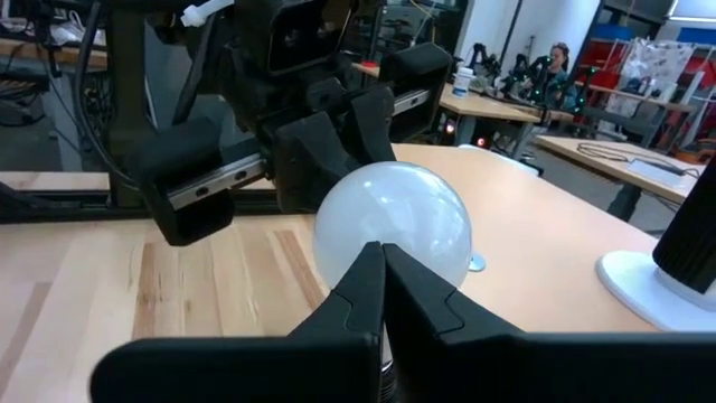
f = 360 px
Distance of pixel (289, 120) from the lens?
Answer: about 0.16 m
Distance of pixel (251, 292) from the lens?
Answer: about 0.44 m
Distance of pixel (410, 91) from the lens?
Answer: about 0.23 m
Distance of pixel (184, 179) from the lens?
Answer: about 0.17 m
Distance of pixel (459, 249) from the lens?
Answer: about 0.13 m
Distance of pixel (527, 233) from the lens?
Answer: about 0.71 m
What depth would a depth sensor at the camera report for pixel (671, 48)?
Answer: about 3.71 m
Can you estimate how far pixel (459, 249) is from pixel (410, 91)?
Answer: about 0.13 m
